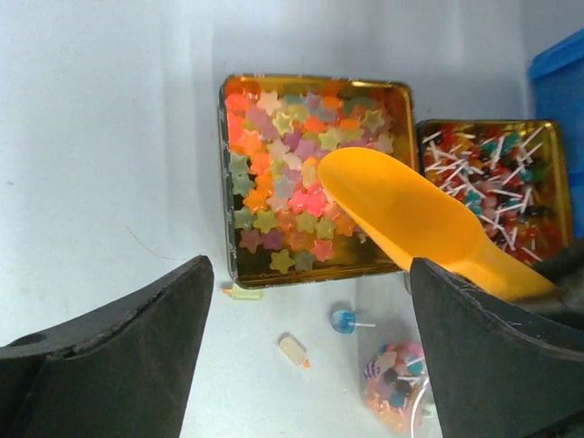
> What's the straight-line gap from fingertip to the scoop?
approx. 0.129 m
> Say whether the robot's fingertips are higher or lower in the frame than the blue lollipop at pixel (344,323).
higher
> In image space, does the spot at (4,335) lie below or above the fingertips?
below
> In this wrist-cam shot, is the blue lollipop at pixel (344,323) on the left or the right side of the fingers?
right
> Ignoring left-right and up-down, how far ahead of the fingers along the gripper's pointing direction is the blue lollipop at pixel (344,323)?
approx. 0.079 m
